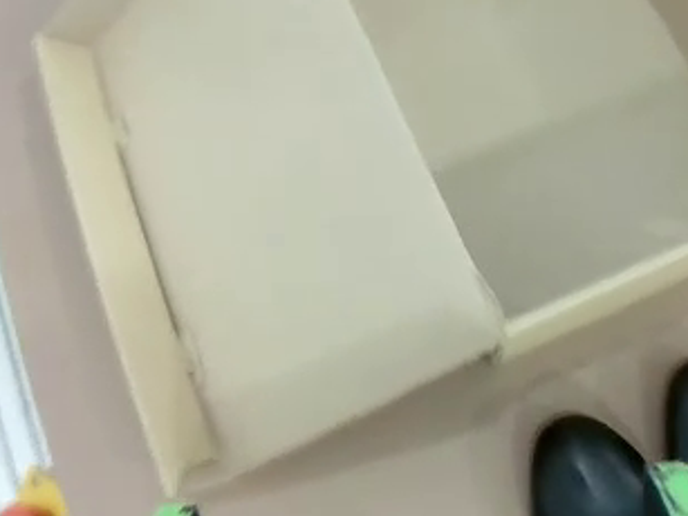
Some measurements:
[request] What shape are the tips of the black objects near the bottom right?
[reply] They have smooth, rounded tips.
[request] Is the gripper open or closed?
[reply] It looks open.
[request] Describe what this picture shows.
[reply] A slightly blurry view from above shows a pale cream box-like object with raised edges and a flat panel on a pinkish-beige surface, with rounded black objects and bits of green, orange and yellow near the bottom edge.
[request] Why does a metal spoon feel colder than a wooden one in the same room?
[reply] Metal conducts heat away from your hand faster than wood does.
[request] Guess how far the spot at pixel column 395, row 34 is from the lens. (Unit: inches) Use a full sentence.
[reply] The camera is separated from the spot at pixel column 395, row 34 by 21.2 inches.
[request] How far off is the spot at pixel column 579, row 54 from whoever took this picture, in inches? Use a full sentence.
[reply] The depth at the spot at pixel column 579, row 54 is 19.6 inches.
